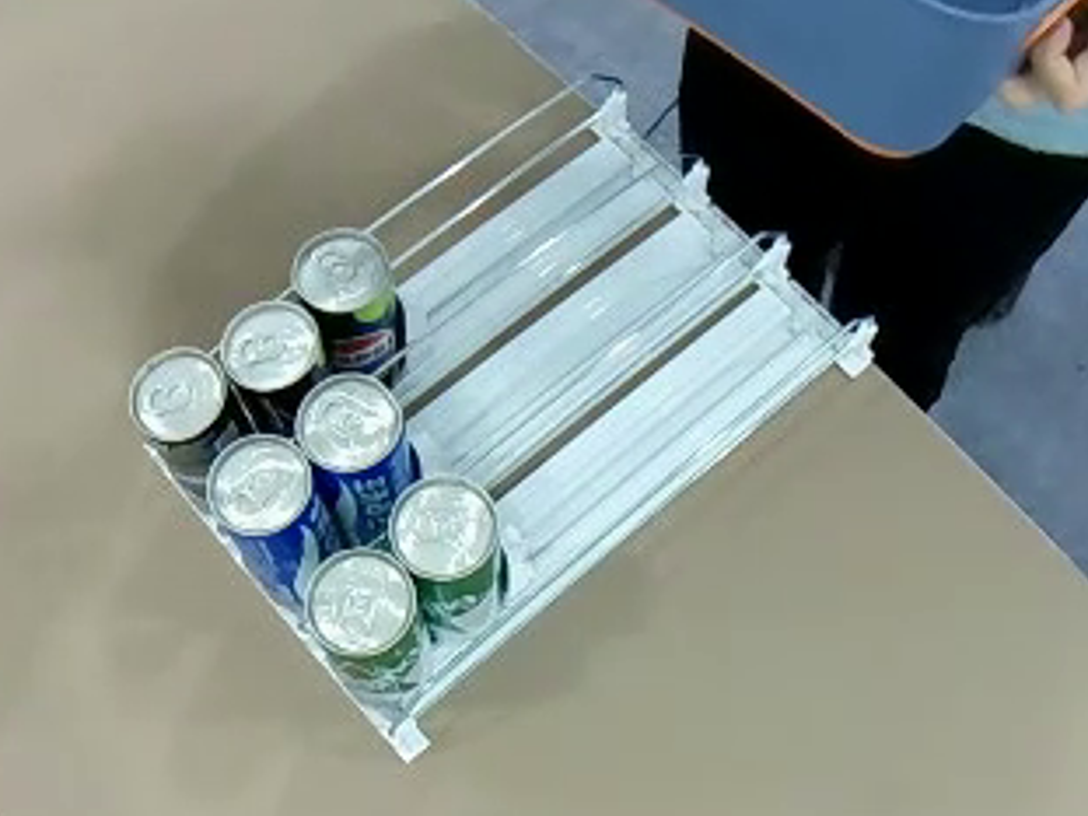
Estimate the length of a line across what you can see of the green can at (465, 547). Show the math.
Real span ≈ 4.4 cm
Edges: (411, 572), (498, 533)
Apparent span = √((498 − 411)² + (572 − 533)²) = 95 px
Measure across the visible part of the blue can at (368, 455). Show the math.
Real span ≈ 4.5 cm
Edges: (317, 473), (407, 443)
Apparent span = √((407 − 317)² + (473 − 443)²) = 95 px
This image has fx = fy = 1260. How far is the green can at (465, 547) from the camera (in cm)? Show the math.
Distance = focal length × real span / apparent span = 1260 × 4.4 / 95 = 58.4 cm
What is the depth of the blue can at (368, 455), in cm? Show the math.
Distance = focal length × real span / apparent span = 1260 × 4.5 / 95 = 59.7 cm
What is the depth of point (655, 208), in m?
0.798
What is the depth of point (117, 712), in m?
0.690
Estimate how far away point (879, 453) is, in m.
0.762
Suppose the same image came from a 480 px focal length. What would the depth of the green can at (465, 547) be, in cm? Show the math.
Distance = focal length × real span / apparent span = 480 × 4.4 / 95 = 22.2 cm
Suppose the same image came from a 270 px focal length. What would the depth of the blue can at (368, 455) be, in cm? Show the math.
Distance = focal length × real span / apparent span = 270 × 4.5 / 95 = 12.8 cm
